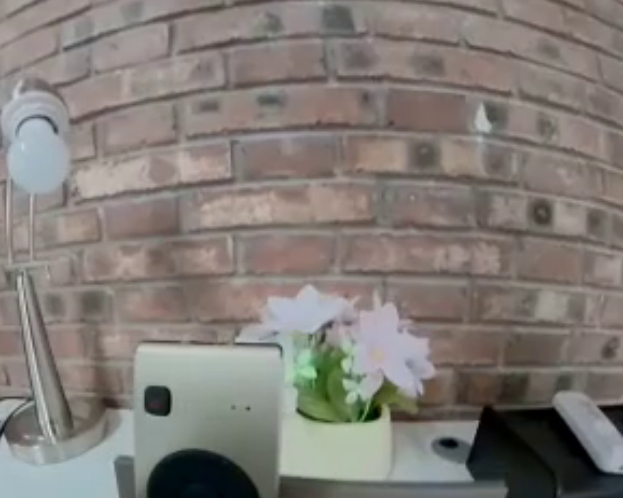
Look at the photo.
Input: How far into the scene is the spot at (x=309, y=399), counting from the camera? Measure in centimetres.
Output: 26.9 centimeters
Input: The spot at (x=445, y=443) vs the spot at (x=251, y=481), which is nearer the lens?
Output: the spot at (x=251, y=481)
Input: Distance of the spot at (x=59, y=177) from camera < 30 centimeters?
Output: yes
